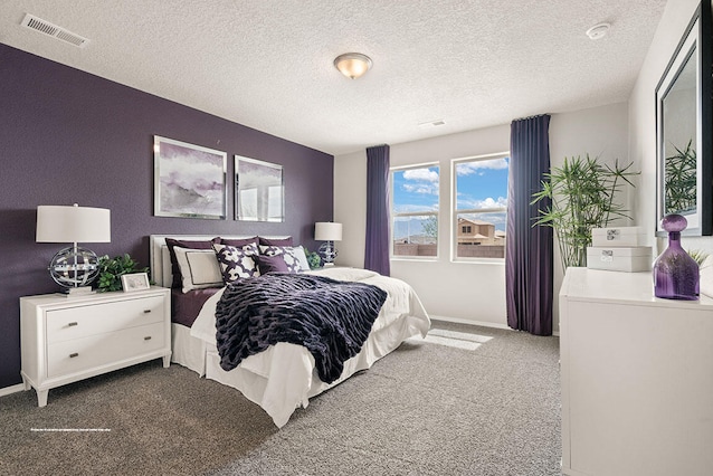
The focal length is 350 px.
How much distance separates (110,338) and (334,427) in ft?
6.17

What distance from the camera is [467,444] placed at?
6.06 ft

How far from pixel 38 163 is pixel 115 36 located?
45.0 inches

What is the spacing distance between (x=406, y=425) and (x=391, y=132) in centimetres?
351

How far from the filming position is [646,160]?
268 cm

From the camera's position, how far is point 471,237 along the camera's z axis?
4601mm

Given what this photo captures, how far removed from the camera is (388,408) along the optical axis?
2.24 metres

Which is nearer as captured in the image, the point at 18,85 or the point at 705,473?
the point at 705,473

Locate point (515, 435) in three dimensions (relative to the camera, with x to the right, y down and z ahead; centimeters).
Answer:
(88, 109, 193)

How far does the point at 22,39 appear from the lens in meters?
2.43

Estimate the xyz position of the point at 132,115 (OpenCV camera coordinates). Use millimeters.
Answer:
(-2054, -1123, 3204)

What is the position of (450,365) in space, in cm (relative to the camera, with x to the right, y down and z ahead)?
(81, 109, 297)

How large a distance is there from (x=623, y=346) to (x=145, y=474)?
2034mm

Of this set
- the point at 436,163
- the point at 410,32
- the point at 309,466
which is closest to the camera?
the point at 309,466

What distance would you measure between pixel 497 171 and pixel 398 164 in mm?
1378

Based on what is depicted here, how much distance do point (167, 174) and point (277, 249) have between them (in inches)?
51.9

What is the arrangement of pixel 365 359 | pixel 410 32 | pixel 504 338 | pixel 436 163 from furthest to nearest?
pixel 436 163 → pixel 504 338 → pixel 365 359 → pixel 410 32

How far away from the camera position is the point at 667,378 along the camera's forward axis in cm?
108

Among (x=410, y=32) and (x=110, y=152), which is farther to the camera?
(x=110, y=152)

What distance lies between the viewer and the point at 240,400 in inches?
92.4

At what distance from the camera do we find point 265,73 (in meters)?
2.92

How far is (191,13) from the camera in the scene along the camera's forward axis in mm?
2164

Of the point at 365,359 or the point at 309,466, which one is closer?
the point at 309,466
